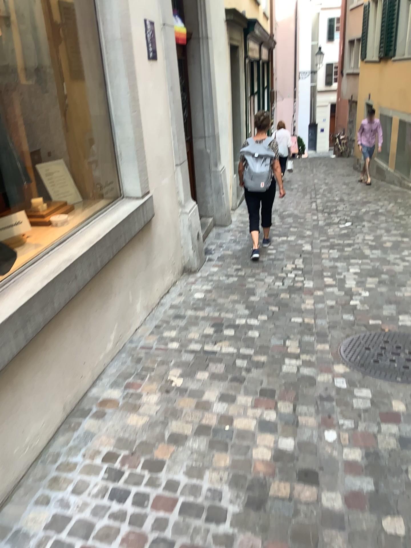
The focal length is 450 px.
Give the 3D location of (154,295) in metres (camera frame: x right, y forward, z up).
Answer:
(-0.42, 3.77, -0.23)

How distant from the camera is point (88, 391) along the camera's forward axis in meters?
2.50

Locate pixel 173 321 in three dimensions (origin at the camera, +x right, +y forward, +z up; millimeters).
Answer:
(-233, 3389, -397)

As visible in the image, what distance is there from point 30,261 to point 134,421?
0.94 m

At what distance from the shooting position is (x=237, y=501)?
71.3 inches

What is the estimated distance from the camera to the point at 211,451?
207 cm

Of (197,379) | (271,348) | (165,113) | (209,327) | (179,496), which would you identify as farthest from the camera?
(165,113)

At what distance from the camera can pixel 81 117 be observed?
333 centimetres

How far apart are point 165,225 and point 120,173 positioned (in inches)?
30.7

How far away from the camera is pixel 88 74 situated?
10.5 feet

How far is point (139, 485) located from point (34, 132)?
262 centimetres

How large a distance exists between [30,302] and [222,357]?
133 centimetres

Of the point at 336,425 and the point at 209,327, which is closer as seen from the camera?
the point at 336,425

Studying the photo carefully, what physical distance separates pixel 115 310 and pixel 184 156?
234 centimetres

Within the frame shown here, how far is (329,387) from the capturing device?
8.35 feet

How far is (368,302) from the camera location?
367 centimetres

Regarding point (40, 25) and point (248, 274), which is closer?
point (40, 25)

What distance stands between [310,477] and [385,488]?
301mm

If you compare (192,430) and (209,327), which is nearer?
(192,430)

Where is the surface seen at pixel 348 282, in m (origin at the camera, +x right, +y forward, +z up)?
(1.30, 4.07, -0.13)

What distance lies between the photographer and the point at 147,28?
136 inches

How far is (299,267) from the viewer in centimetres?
448

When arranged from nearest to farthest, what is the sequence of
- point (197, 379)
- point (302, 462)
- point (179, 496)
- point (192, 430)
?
point (179, 496) → point (302, 462) → point (192, 430) → point (197, 379)
